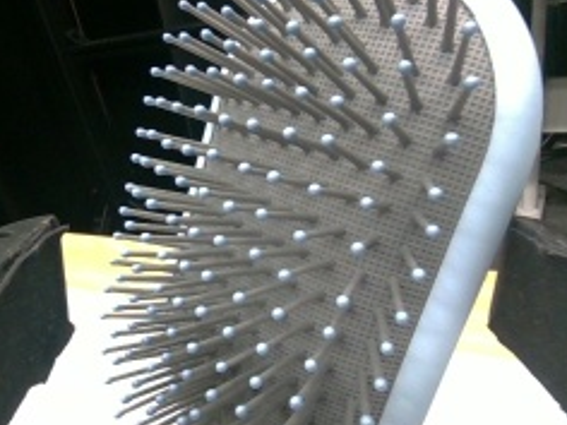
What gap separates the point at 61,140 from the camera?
4.389 ft

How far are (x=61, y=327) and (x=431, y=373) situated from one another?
65 mm

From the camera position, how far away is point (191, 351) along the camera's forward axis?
97 millimetres

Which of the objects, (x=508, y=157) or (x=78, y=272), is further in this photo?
(x=78, y=272)

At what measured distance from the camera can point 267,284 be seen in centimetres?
9.1

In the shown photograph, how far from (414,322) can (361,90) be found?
3.8cm

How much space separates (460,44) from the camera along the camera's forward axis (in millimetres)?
78

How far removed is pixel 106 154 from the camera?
52.86 inches

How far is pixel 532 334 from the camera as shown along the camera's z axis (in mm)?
94

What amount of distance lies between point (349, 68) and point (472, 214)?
2.9cm

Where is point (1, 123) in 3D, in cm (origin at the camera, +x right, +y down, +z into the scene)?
(-68.1, -21.5, 120.7)

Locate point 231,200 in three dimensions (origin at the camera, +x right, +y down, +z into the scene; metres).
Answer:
(-0.010, -0.002, 0.100)

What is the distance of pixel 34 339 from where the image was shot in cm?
8.3

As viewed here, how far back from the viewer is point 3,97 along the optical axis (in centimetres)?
120.8

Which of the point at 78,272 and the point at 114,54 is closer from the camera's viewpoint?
the point at 78,272

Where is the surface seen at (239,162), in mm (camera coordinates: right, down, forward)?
(-9, -10, 105)

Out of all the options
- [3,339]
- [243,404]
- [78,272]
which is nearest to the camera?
[3,339]

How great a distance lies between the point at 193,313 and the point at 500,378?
21.7 cm

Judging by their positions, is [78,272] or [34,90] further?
[34,90]

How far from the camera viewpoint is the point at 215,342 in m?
0.10

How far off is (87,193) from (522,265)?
1.43 metres

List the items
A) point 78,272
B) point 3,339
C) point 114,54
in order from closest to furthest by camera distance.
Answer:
point 3,339 < point 78,272 < point 114,54

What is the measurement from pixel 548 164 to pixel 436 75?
200.2cm
